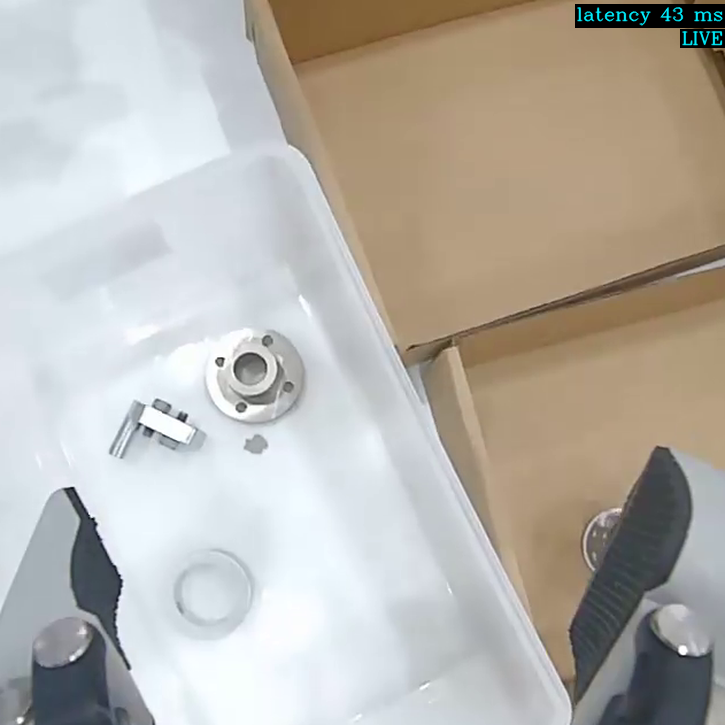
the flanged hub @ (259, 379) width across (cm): 5.7
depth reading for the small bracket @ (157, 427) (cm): 31.8
